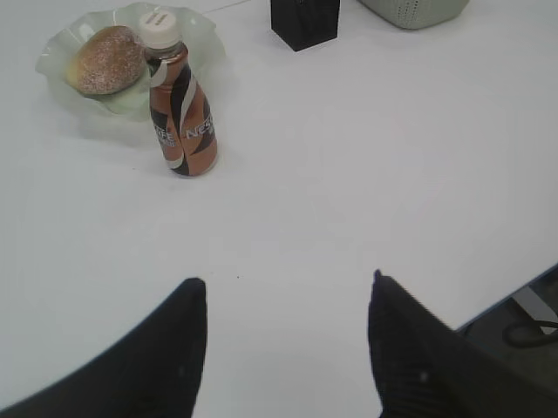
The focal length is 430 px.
Input: What's the z-distance of the spot at pixel [248, 306] from the camera? Roughly is fine.
Output: 15 inches
Input: How much farther into the scene does the spot at pixel [377, 124] lie than the spot at pixel [173, 98]? Roughly is fine.
Output: 5 inches
Input: Tell me if the spot at pixel [360, 255] is nearer to the camera than 20 inches.
Output: yes
Input: Relative to the camera, is the spot at pixel [81, 361] nearer than the spot at pixel [504, 200]?
Output: yes
Input: Looking at this photo, what's the depth of the spot at pixel [471, 124]? Roughly is fine.
Output: 20 inches
Input: Straight-line distance, the spot at pixel [81, 361] to the spot at pixel [360, 255]? Roughly is fine.
Output: 10 inches
